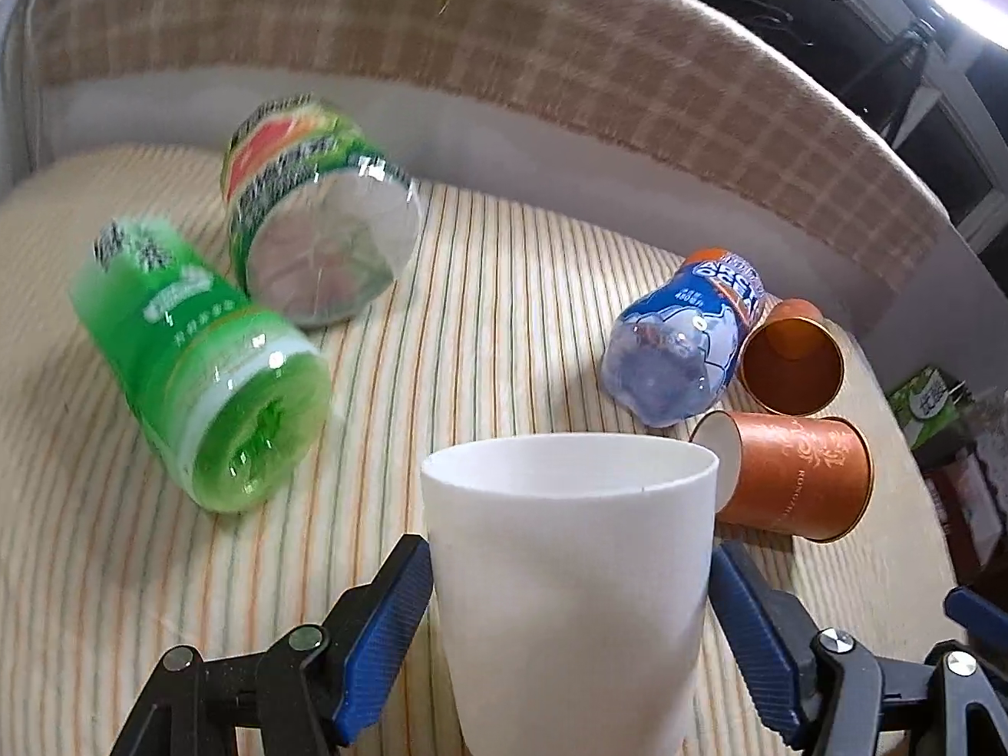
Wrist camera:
the blue bottle at 672,348 how wide
5.7 centimetres.
Tell me how far into the scene the blue bottle at 672,348 sits, measured from the camera.
20.5 centimetres.
how far apart the white cup at 570,546 and the green bottle at 225,386
9.5 centimetres.
